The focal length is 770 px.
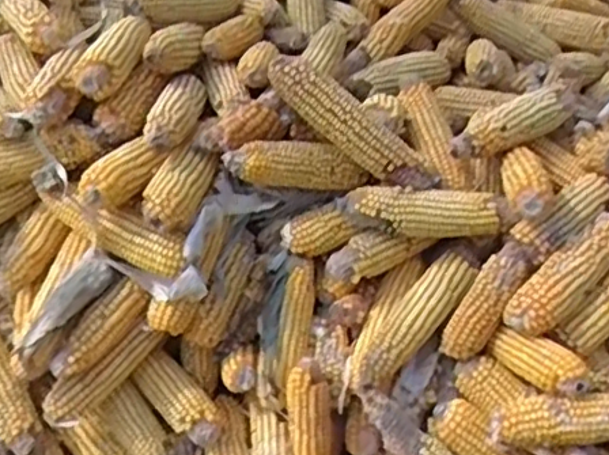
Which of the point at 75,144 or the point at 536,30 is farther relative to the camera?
the point at 536,30

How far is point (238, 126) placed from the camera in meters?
0.787

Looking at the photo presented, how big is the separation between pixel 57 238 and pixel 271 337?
0.250 m

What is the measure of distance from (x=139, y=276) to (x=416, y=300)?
11.25 inches

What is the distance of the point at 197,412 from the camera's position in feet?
2.711

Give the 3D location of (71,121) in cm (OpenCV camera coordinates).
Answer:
(-24.3, -11.0, 80.3)

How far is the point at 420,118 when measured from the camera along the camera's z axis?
0.833m

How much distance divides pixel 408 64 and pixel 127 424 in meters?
0.518

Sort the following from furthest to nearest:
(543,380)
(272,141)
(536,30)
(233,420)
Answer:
1. (536,30)
2. (233,420)
3. (272,141)
4. (543,380)

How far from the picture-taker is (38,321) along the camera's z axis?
2.479ft

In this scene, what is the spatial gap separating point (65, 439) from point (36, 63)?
1.360ft

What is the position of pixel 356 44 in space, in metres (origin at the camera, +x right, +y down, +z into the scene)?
(0.064, -0.225, 0.943)

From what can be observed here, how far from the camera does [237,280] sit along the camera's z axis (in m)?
0.831

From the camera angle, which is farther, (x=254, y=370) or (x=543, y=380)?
(x=254, y=370)

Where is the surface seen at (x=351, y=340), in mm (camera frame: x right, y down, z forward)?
(52, 125, 850)

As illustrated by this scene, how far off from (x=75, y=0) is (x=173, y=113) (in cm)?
27.3

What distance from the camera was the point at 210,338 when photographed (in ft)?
2.747

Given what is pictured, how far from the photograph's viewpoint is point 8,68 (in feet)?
2.771

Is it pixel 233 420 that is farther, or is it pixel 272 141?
pixel 233 420

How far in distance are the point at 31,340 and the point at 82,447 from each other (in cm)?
16.2

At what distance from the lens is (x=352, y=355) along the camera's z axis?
823 mm

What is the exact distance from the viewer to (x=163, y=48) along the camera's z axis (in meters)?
0.804

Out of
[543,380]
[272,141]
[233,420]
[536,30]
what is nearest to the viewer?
[543,380]
